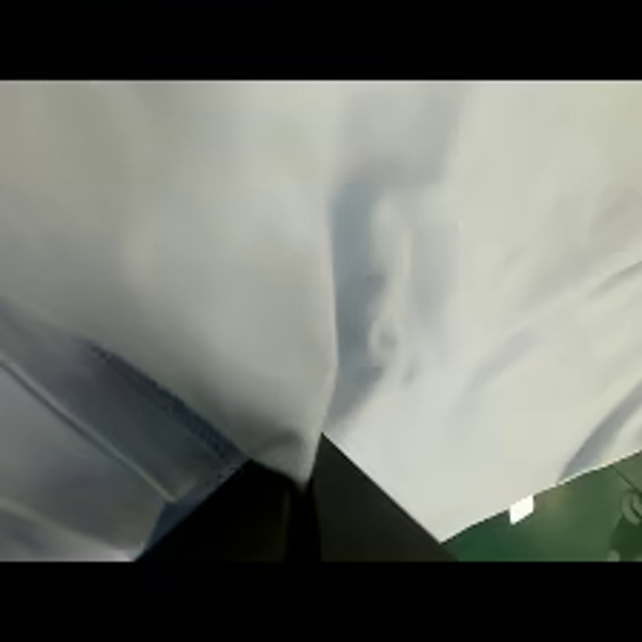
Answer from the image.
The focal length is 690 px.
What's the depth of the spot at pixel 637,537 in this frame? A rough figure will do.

I'd estimate 33 centimetres.

